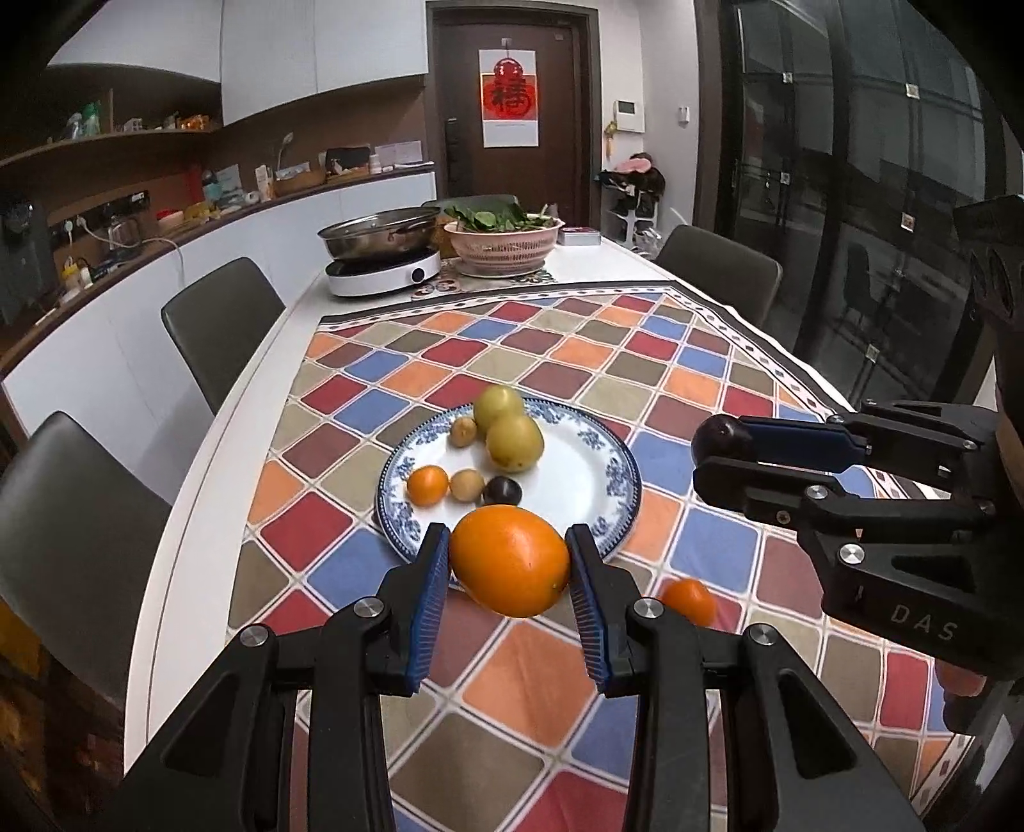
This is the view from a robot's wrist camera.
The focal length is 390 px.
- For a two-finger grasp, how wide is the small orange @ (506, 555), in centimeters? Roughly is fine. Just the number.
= 4
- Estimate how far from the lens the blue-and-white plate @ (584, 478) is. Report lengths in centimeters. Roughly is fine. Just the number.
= 33
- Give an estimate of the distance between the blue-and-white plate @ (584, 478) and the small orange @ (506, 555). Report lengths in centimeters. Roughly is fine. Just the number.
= 24
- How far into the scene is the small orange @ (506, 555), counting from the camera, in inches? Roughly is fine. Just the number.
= 4
